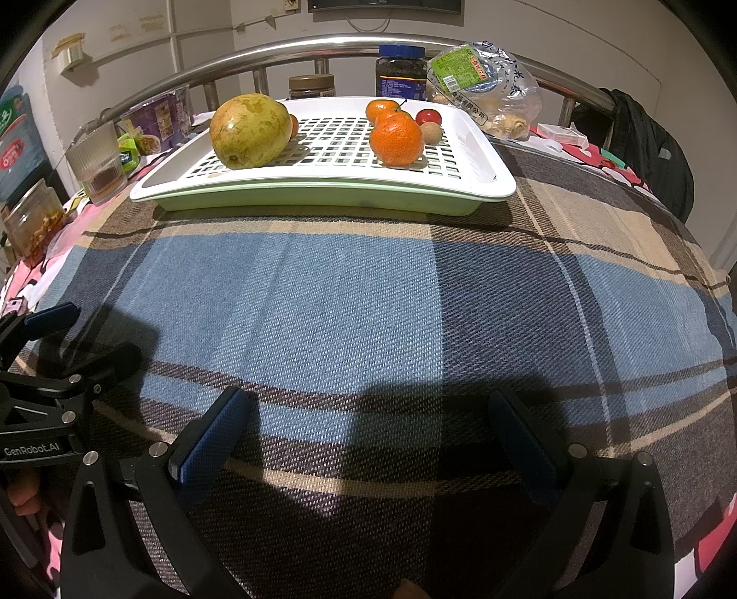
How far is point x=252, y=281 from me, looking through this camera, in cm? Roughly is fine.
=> 15 cm
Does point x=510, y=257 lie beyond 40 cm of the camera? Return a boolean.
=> false
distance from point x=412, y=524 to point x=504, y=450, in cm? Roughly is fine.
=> 5 cm
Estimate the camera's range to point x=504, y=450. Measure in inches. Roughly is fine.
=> 4 in
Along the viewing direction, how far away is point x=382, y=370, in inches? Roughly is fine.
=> 5 in
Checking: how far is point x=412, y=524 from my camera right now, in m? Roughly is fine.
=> 0.08 m
